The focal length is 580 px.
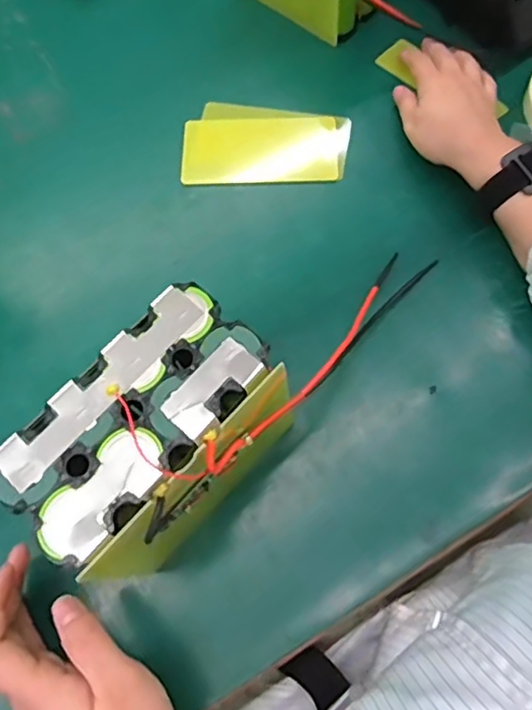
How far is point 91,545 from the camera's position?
0.28m

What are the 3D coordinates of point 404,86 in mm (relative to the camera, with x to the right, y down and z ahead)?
(125, -244, 498)

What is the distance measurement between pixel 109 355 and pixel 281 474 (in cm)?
16.3

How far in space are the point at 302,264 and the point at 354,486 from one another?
0.582 feet

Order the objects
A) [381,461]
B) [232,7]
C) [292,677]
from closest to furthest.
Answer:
[381,461] < [292,677] < [232,7]

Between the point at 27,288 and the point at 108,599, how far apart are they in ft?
0.82

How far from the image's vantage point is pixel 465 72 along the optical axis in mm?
470

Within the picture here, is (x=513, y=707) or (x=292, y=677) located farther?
(x=292, y=677)

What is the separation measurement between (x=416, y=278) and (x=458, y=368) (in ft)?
0.25

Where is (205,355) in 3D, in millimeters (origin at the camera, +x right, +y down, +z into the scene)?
(-30, -1, 304)

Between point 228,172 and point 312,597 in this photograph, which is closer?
point 312,597

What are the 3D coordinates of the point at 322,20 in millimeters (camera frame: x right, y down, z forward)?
(53, -319, 522)

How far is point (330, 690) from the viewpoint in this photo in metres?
0.45

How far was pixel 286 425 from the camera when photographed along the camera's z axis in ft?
1.39

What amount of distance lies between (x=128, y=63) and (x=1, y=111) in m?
0.13

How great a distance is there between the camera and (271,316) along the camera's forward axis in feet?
1.51

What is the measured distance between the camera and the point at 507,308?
44.4 centimetres

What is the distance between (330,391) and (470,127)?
0.753 feet

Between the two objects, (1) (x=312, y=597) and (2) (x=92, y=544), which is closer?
(2) (x=92, y=544)

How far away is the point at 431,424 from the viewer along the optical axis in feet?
1.39

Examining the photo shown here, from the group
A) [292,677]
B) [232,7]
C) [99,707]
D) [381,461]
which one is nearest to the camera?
[99,707]

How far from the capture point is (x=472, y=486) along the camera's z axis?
408 millimetres

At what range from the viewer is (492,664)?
0.903 ft
